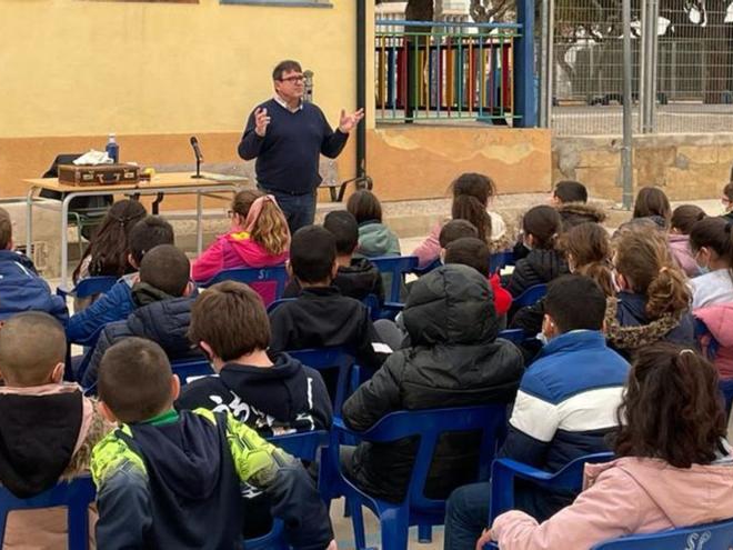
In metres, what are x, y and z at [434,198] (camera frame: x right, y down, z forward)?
(0.71, -0.79, 14.82)

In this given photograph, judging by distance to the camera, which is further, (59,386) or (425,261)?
(425,261)

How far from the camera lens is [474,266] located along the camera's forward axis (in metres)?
5.26

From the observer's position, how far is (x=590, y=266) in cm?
528

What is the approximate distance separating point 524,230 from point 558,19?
37.1 feet

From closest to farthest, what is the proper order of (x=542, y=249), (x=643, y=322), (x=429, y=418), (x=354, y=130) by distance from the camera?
(x=429, y=418) < (x=643, y=322) < (x=542, y=249) < (x=354, y=130)

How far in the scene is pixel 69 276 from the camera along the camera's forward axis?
425 inches

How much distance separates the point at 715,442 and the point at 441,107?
12.6 meters

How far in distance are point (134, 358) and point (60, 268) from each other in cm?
780

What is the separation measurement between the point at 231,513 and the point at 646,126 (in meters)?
13.9

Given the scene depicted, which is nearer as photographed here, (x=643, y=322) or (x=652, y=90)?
(x=643, y=322)

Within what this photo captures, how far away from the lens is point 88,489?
3.43 meters

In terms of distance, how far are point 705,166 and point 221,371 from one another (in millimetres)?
13786

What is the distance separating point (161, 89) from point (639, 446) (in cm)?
1039

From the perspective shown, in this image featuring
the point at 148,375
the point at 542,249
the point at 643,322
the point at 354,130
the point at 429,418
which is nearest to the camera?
the point at 148,375

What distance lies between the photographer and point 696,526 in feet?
10.2

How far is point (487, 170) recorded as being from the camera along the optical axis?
15.2 m

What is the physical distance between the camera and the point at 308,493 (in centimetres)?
327

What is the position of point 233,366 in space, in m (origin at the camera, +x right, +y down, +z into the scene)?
(-0.35, 0.24, 3.78)

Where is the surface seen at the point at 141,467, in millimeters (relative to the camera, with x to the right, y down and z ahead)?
(-483, 413, 3070)

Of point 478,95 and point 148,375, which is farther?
point 478,95

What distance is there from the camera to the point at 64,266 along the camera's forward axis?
9855 mm

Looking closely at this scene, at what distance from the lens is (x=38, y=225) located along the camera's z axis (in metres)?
10.9
